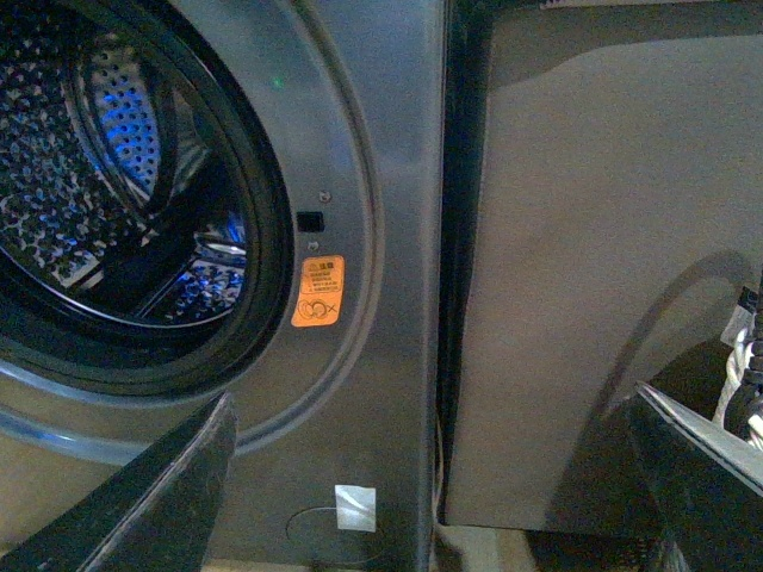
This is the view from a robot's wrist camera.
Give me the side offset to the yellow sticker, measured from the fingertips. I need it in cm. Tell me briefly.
Probably 5.5 cm to the left.
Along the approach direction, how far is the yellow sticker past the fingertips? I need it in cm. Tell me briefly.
About 22.9 cm.
